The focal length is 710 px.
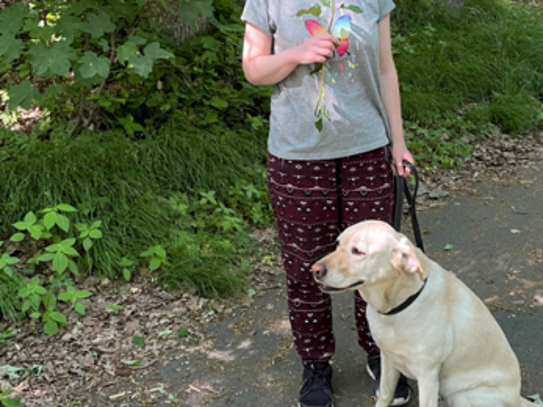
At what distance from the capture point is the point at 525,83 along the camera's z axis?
25.2 feet

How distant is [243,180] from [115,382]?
2.15 meters

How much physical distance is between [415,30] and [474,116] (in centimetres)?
171

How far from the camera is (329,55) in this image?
2497 millimetres

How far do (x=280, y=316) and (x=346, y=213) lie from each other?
1381 millimetres

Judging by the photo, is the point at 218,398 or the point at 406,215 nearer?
the point at 218,398

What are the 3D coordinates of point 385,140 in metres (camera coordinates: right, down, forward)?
(0.46, -0.26, 2.86)

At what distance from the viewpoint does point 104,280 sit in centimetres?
434

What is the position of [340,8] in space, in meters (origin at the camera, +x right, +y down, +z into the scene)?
(0.26, -0.74, 2.66)

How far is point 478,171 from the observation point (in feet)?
20.7

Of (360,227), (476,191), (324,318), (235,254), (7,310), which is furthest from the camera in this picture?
(476,191)

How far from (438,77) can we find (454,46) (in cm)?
78

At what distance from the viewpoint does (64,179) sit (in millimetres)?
4793

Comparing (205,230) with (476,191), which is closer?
(205,230)

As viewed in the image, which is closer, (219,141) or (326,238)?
(326,238)

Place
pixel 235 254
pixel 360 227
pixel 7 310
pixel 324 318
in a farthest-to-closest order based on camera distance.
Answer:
pixel 235 254
pixel 7 310
pixel 324 318
pixel 360 227

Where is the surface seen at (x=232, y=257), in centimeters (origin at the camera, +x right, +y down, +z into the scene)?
(-25, 35, 469)

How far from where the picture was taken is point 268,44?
107 inches

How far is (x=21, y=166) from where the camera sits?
4878mm

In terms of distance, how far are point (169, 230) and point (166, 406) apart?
1522mm

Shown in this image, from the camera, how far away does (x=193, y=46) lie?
6.04 metres

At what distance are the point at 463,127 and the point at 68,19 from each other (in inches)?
168

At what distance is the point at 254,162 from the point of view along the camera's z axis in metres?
5.62
